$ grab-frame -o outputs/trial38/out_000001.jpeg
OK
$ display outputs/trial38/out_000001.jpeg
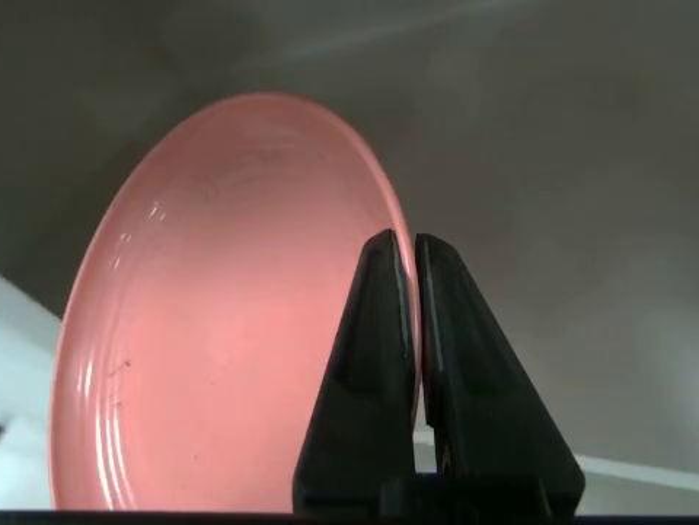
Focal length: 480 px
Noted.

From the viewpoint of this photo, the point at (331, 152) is 15.4 centimeters away.
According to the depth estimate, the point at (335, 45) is 62.2 centimeters from the camera.
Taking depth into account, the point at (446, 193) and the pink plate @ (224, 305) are 22.4 centimeters apart.
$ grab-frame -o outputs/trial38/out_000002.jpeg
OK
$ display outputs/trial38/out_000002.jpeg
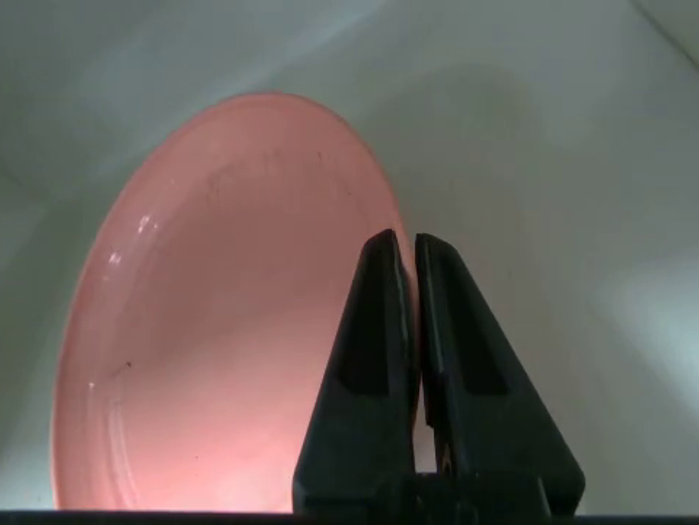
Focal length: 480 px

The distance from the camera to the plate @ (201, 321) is 19.4 centimeters.
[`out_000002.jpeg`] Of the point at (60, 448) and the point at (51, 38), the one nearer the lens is the point at (60, 448).
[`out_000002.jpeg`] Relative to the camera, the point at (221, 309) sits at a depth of 19.0 centimeters.
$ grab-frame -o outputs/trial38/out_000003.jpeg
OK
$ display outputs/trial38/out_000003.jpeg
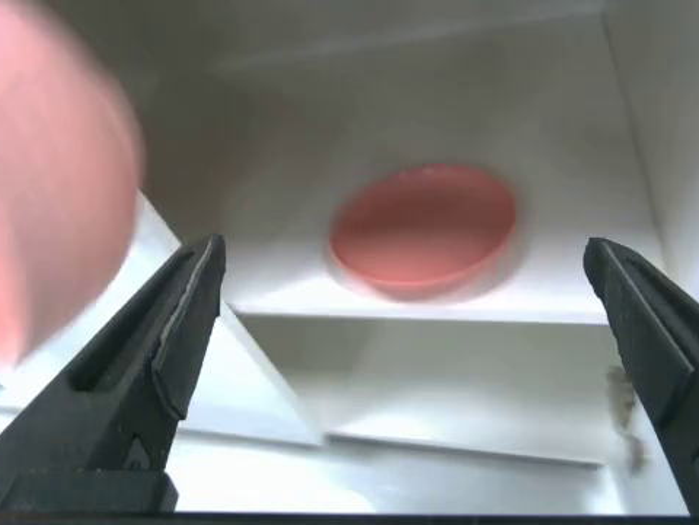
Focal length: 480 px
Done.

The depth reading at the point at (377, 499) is 68.6 centimeters.
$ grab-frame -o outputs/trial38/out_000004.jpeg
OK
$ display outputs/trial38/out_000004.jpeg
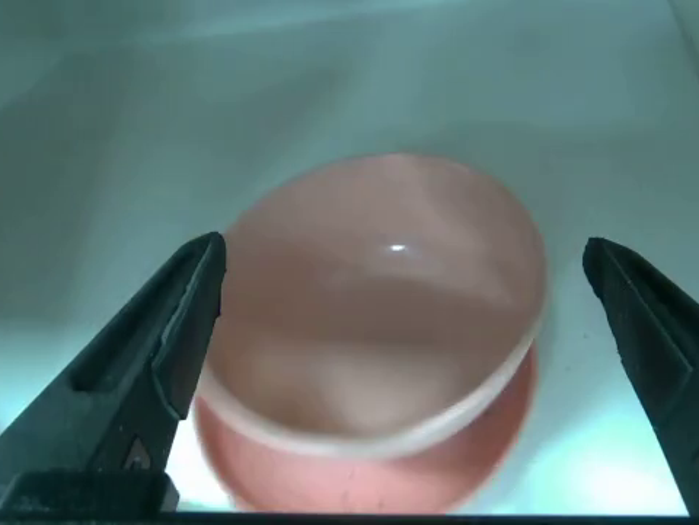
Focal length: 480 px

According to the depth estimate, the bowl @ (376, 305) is 27.0 centimeters from the camera.
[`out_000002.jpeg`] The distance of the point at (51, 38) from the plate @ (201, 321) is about 39.7 centimeters.
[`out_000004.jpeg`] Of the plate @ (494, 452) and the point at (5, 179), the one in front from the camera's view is the plate @ (494, 452).
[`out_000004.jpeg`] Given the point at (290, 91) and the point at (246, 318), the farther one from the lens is the point at (290, 91).
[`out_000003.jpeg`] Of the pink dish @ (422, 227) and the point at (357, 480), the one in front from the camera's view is the pink dish @ (422, 227).
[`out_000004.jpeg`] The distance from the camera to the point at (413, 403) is 23.7 centimeters.
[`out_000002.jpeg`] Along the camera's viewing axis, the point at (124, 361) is 20.5 centimeters out.
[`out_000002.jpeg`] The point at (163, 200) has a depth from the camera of 20.7 centimeters.
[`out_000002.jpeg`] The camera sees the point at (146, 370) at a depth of 20.0 centimeters.
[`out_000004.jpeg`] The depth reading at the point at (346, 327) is 26.6 centimeters.
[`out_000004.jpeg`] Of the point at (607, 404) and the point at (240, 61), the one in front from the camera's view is the point at (607, 404).
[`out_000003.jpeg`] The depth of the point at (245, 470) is 77.5 centimeters.
